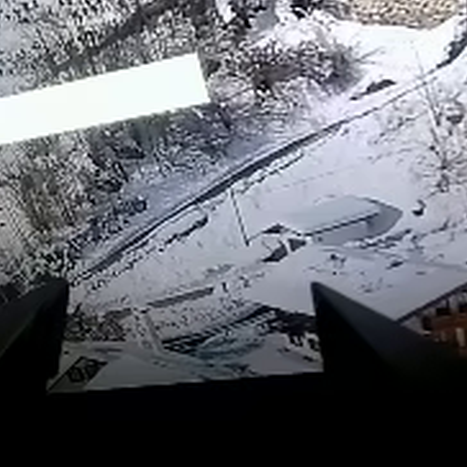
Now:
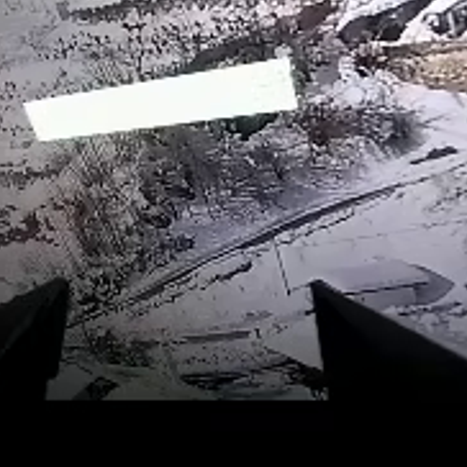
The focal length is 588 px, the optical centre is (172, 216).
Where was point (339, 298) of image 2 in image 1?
on the gripper
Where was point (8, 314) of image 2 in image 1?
on the gripper
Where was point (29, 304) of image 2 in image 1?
on the gripper
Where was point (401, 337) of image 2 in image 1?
on the gripper
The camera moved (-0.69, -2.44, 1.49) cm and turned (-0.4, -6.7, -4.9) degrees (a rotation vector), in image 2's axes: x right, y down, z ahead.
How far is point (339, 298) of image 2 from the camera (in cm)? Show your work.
Same point in image 1: it moves with the camera, so can't triangulate
Estimated depth ≈ 15.3 cm
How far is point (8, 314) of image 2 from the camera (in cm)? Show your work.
Same point in image 1: it moves with the camera, so can't triangulate
Estimated depth ≈ 13.7 cm
